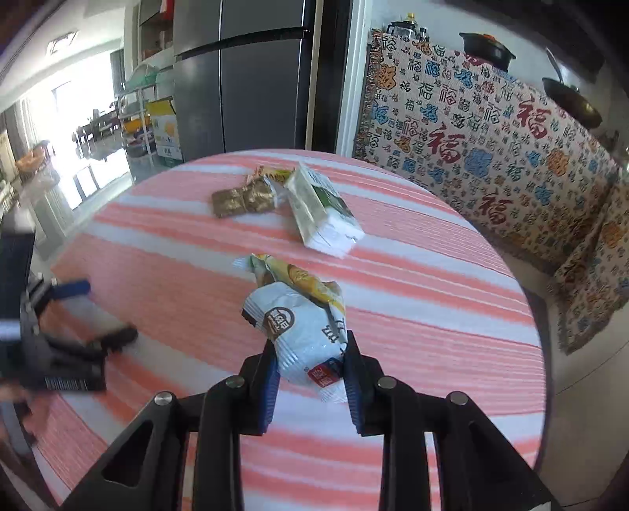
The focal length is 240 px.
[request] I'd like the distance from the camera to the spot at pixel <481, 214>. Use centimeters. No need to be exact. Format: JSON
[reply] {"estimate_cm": 67}
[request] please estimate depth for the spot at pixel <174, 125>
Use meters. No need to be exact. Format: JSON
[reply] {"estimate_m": 1.08}
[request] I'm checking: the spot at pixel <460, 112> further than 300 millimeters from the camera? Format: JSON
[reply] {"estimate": true}
